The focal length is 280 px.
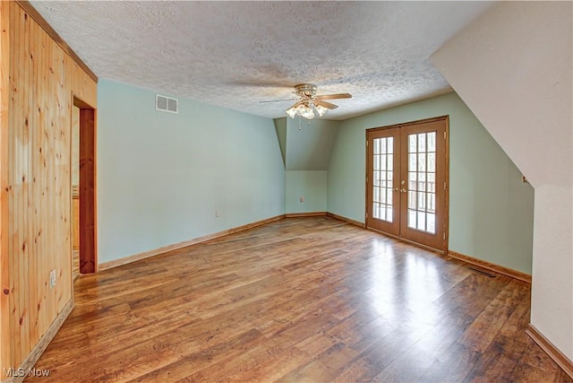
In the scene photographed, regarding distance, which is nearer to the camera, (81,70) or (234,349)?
(234,349)

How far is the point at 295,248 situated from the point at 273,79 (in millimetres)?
2566

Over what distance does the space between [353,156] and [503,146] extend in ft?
12.9

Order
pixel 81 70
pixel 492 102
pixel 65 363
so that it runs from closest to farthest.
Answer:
1. pixel 65 363
2. pixel 492 102
3. pixel 81 70

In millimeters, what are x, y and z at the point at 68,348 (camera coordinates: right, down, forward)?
(-1553, 1116, 2010)

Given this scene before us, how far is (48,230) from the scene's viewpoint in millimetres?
2176

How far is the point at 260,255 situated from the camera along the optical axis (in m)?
4.22

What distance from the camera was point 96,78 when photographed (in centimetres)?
330

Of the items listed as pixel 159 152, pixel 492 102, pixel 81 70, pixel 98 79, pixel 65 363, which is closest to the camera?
pixel 65 363

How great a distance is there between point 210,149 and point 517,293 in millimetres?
4580

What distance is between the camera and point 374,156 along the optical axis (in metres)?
5.70

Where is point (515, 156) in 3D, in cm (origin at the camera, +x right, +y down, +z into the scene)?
(187, -28, 230)

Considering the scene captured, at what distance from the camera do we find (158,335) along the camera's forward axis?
2182mm

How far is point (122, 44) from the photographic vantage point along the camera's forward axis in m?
2.52

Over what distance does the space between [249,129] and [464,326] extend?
4.69 metres

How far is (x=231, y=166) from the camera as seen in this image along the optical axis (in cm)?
537

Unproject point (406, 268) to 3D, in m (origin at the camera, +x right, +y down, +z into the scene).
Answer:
(1.55, 1.00, 3.67)

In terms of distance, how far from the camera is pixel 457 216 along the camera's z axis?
4.05m

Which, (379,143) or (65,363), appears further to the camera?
(379,143)

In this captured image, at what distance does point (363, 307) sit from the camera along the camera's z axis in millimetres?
2648

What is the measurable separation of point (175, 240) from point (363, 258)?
9.44 feet

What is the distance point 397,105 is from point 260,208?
3.39 meters

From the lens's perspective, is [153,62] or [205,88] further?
[205,88]
